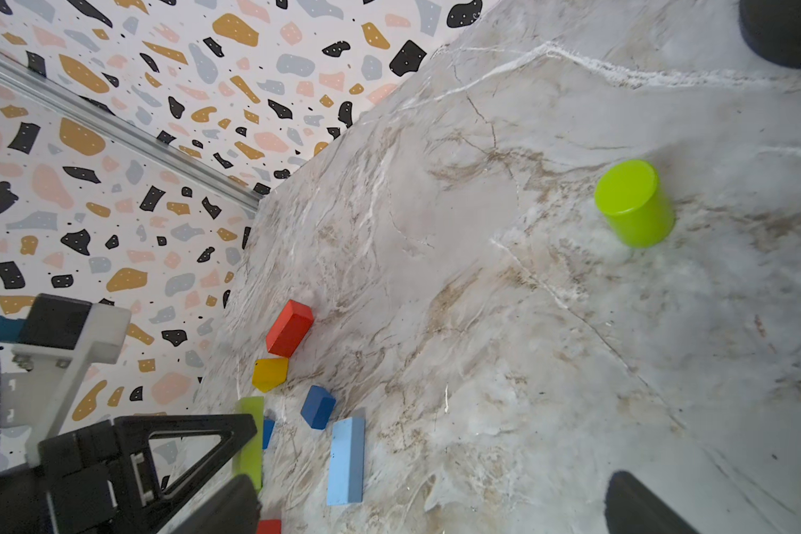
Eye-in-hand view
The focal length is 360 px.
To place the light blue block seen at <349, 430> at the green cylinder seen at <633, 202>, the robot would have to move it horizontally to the right in the image.
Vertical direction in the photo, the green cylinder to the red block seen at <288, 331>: down.
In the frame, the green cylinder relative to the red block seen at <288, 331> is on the right.
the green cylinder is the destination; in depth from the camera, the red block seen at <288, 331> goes closer
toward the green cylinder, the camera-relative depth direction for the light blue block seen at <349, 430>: closer
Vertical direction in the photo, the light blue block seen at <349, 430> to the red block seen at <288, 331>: up.
